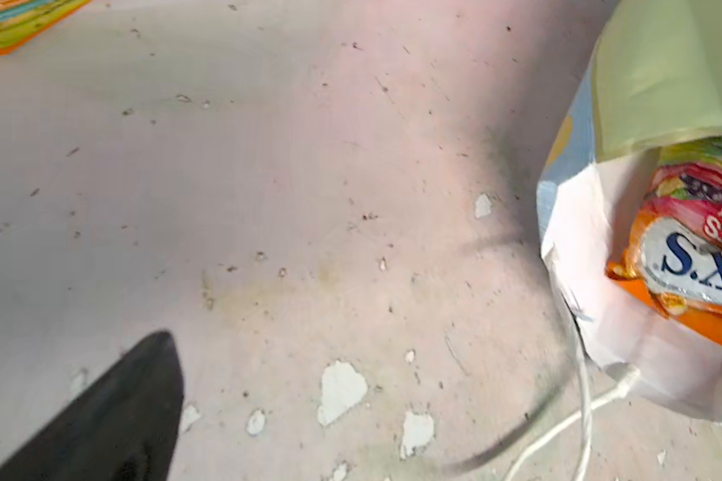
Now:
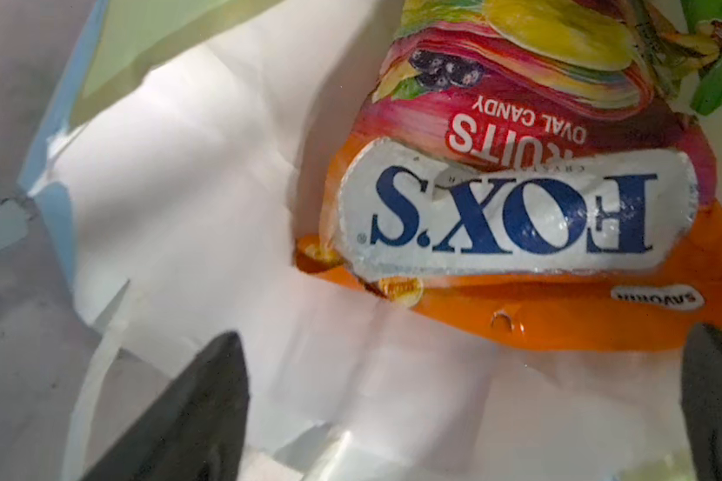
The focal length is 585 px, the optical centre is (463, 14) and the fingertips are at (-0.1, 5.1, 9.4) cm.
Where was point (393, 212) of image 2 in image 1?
[676, 256]
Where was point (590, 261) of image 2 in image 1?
out of view
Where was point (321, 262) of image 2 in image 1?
[624, 276]
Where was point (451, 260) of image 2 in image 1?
[709, 291]
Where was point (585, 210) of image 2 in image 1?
out of view
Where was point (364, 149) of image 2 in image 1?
[656, 219]
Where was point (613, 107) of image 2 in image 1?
out of view
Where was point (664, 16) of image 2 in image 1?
out of view
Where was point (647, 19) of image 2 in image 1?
out of view
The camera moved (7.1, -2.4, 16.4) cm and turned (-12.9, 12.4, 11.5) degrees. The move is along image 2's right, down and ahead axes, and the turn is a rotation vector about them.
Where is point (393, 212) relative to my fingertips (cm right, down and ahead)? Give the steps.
In image 1: (676, 256)
Lens distortion: small
Corrected for the turn = (676, 256) rotated by (12.9, -12.4, -11.5) degrees = (560, 75)
Shift in x = 560 - 393 = 167 px
Pixels from centre = 560 - 463 = 97 px
Depth = (focal length * move right - pixels from centre * move ahead) / shift = (585 * 7.1 - 97 * 16.4) / 167 = (4153.5 - 1590.8) / 167 = 2562.7 / 167 = 15.3 cm
Right of the camera ~ -1.8 cm
Down from the camera ~ 4.8 cm
From the fingertips = (right, down, depth) - fingertips = (-1.8, 4.8, 15.3) - (-0.1, 5.1, 9.4) = (-1.7, -0.3, 5.9) cm
If I closed now, would that point be between the fingertips? no
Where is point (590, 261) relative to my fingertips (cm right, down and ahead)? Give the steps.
In image 1: out of view, so can't triangulate
Estimated depth ~ 15.1 cm
Right of the camera ~ 3.3 cm
Down from the camera ~ 5.9 cm
From the fingertips = (right, down, depth) - fingertips = (3.3, 5.9, 15.1) - (-0.1, 5.1, 9.4) = (3.4, 0.8, 5.7) cm
If I closed now, would that point be between the fingertips? no
